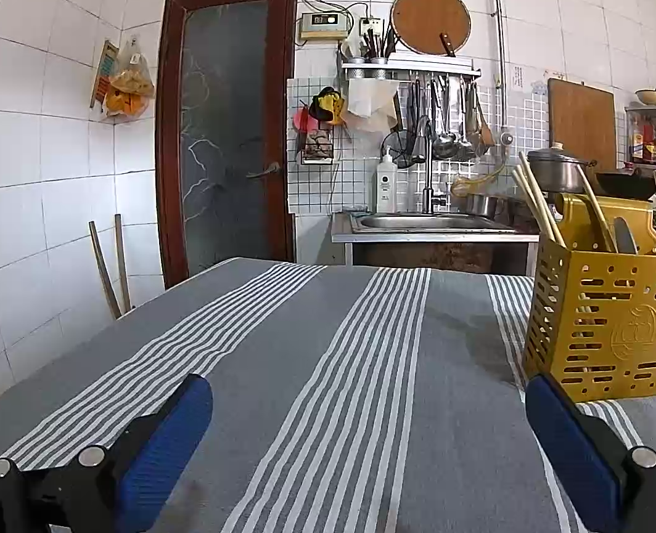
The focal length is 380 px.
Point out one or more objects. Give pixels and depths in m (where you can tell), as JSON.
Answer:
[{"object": "door", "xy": [225, 137], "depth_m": 1.599}, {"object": "sink", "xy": [429, 220]}, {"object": "grey utensil", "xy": [624, 235], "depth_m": 0.254}, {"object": "striped tablecloth", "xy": [367, 372], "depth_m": 0.327}, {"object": "yellow slotted utensil holder", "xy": [614, 322], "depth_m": 0.232}]

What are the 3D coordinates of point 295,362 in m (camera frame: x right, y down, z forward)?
(-0.032, 0.089, 0.348)

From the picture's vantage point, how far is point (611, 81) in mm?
1436

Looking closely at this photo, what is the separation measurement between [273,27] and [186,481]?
1748 millimetres

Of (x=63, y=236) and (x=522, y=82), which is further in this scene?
(x=522, y=82)

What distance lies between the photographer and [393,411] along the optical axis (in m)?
0.27

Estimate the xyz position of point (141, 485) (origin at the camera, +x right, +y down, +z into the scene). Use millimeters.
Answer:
(-42, 47, 66)

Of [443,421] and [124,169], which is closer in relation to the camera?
[443,421]

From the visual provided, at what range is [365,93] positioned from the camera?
4.481 feet

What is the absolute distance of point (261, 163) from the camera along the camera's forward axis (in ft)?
5.30

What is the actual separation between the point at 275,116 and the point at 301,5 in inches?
21.57

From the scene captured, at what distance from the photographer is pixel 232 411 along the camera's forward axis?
0.27m

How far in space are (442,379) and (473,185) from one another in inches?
55.76

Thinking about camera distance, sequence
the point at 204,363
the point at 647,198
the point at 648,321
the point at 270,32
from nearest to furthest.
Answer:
the point at 648,321 < the point at 204,363 < the point at 647,198 < the point at 270,32

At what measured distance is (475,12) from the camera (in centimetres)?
140.1

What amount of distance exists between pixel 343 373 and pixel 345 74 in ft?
4.62

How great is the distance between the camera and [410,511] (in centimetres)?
17.3

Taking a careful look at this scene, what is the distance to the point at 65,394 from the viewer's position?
0.27 metres
